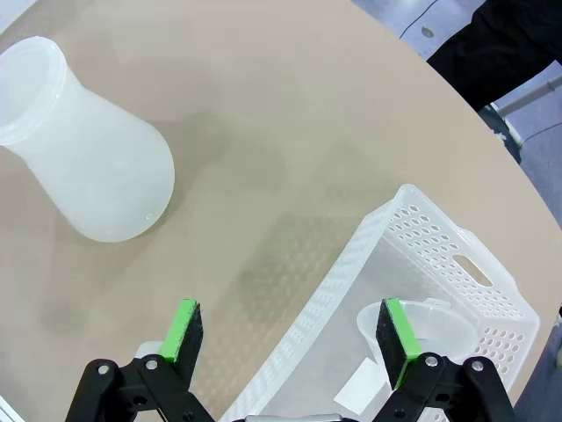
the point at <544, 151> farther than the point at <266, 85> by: 1259 mm.
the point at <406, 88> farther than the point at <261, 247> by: 52 mm.
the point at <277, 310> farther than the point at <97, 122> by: 123 mm.
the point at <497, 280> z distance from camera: 222 mm.
